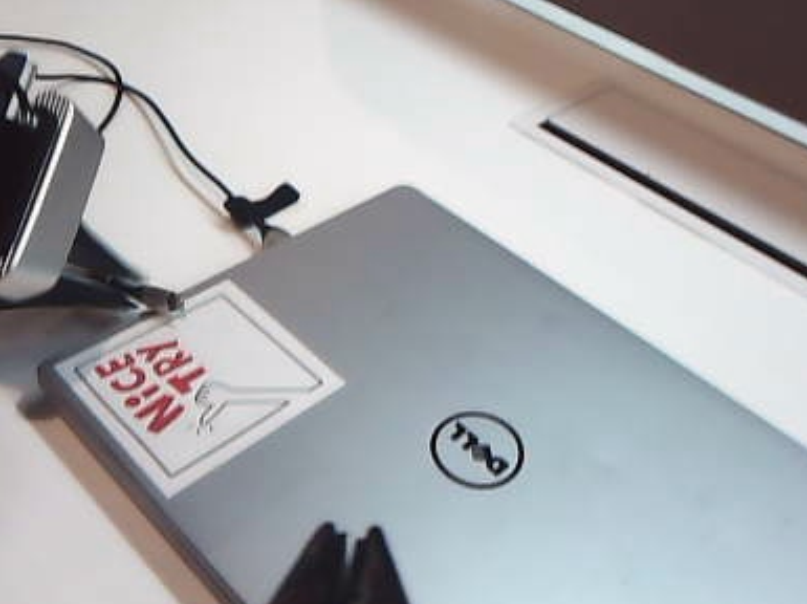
The silver Dell laptop would linger in the frame longest under a pan in which direction, left or right?
Right
Left or right: which direction should I push the silver Dell laptop to widen its gap from the photo's centre line?
Right
